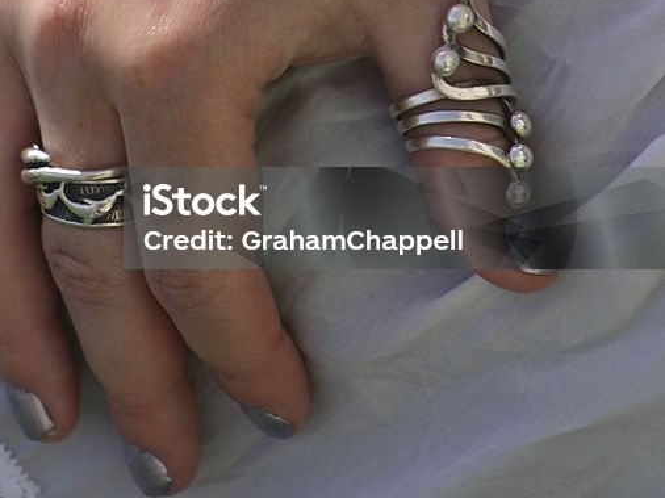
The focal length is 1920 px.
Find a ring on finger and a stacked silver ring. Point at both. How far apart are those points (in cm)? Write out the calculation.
Ring on finger: pixel (76, 192), depth: about 32.9 cm
Stacked silver ring: pixel (472, 97), depth: about 31.7 cm
Difference in the image plane: about 6.8 cm
Depth difference = 32.9 - 31.7 = 1.2 cm
Straight-line distance = sqrt(difference in the image plane^2 + depth difference^2) = sqrt(6.8^2 + 1.2^2) = 6.9 cm
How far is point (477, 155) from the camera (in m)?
0.319
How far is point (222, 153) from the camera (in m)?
0.320
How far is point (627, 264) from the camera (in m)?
0.316
